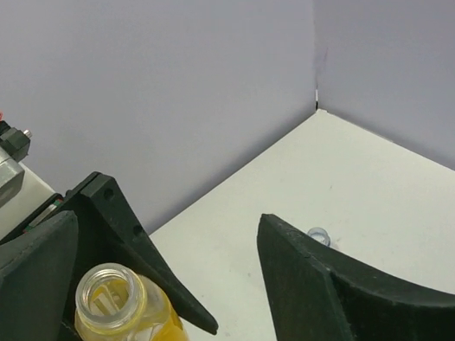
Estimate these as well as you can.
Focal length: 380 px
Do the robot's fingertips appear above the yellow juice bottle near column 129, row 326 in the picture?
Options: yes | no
yes
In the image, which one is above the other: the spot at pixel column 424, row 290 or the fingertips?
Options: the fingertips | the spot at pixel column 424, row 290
the fingertips
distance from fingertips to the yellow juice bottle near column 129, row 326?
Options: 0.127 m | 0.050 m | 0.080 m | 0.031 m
0.050 m
